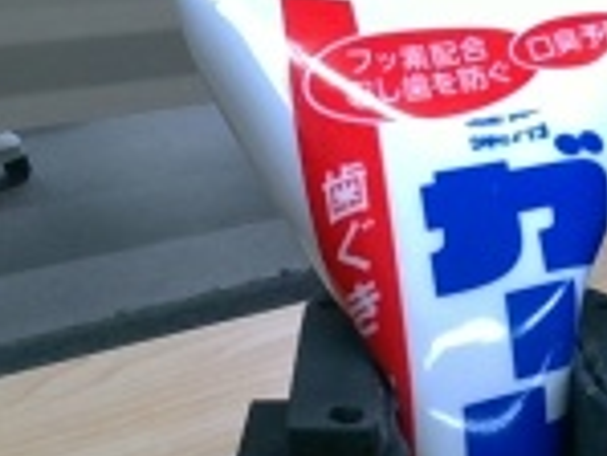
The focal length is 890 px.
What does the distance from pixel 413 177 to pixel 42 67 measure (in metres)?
1.352

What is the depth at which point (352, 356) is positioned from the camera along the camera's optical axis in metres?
0.089

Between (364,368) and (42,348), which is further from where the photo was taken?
(42,348)

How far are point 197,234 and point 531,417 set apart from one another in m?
1.685

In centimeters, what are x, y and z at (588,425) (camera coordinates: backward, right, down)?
(-8.2, 2.7, 1.9)

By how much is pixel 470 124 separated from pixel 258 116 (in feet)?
0.070

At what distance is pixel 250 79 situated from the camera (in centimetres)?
9.0

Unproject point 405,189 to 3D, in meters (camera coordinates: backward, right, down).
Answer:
(-0.085, 0.010, -0.004)

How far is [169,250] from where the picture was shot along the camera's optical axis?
170.3 cm

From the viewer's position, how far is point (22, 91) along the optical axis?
53.79 inches

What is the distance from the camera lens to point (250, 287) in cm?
159.7

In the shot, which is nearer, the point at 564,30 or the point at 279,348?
the point at 564,30

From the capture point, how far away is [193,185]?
6.349 ft

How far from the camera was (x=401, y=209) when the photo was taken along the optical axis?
3.36 inches

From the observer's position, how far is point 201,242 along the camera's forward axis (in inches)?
67.90
